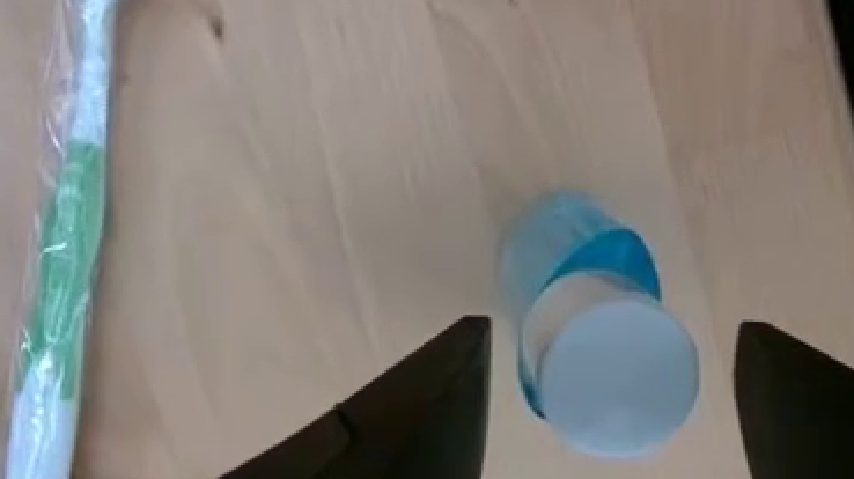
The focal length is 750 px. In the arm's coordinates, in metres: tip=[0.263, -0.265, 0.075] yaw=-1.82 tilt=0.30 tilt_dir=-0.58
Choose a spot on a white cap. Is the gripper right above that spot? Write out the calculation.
White cap: at (593, 348)
Spot straight below the gripper: (610, 350)
Offset right in the image ≈ -0.005 m
Offset up in the image ≈ 0.003 m
Image right, in the arm's axes = (cos(yaw), sin(yaw)) = (cos(-1.82), sin(-1.82)) = (-0.247, -0.969)
Image up, in the arm's axes = (-sin(yaw), cos(yaw)) = (0.969, -0.247)
Move = offset right · image right + offset up · image up = -0.005 · (-0.247, -0.969) + 0.003 · (0.969, -0.247) = (0.004, 0.004) m
Target = tip + move = (0.263, -0.265) + (0.004, 0.004) = (0.267, -0.261) m
Distance to move = √(0.004² + 0.004²) = 0.006 m
Lined up (within 0.02 m)? 0.006 < 0.02, so yes
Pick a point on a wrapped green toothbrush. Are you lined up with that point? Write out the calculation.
Wrapped green toothbrush: at (68, 179)
Spot straight below the gripper: (610, 350)
Offset right in the image ≈ -0.114 m
Offset up in the image ≈ 0.025 m
Image right, in the arm's axes = (cos(yaw), sin(yaw)) = (cos(-1.82), sin(-1.82)) = (-0.247, -0.969)
Image up, in the arm's axes = (-sin(yaw), cos(yaw)) = (0.969, -0.247)
Move = offset right · image right + offset up · image up = -0.114 · (-0.247, -0.969) + 0.025 · (0.969, -0.247) = (0.052, 0.104) m
Target = tip + move = (0.263, -0.265) + (0.052, 0.104) = (0.315, -0.161) m
Distance to move = √(0.052² + 0.104²) = 0.116 m
Lined up (within 0.02 m)? 0.116 ≥ 0.02, so no
